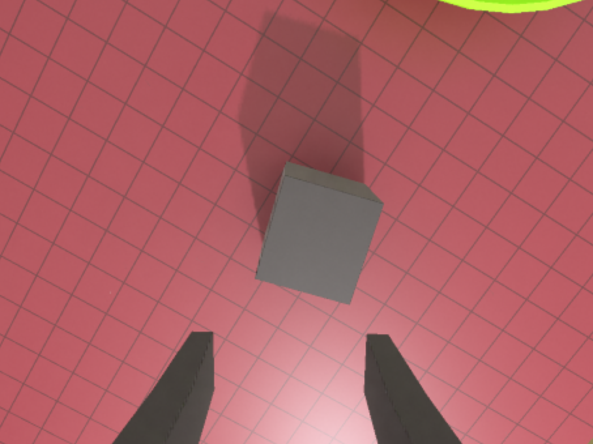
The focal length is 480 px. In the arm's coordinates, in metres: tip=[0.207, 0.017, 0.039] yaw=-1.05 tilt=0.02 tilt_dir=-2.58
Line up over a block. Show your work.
Block: at (319, 233)
Spot straight below the gripper: (290, 236)
Error right in the image ≈ 0.013 m
Error up in the image ≈ 0.002 m
Image right, in the arm's axes = (cos(yaw), sin(yaw)) = (cos(-1.05), sin(-1.05)) = (0.498, -0.867)
Image up, in the arm's axes = (-sin(yaw), cos(yaw)) = (0.867, 0.498)
Move = error right × image right + error up × image up = 0.013 × (0.498, -0.867) + 0.002 × (0.867, 0.498) = (0.008, -0.010) m
Goal = tip + move = (0.207, 0.017) + (0.008, -0.010) = (0.215, 0.007) m
Distance to move = √(0.008² + (-0.010)²) = 0.013 m
Lined up before the move (within 0.02 m)? 0.013 < 0.02, so yes
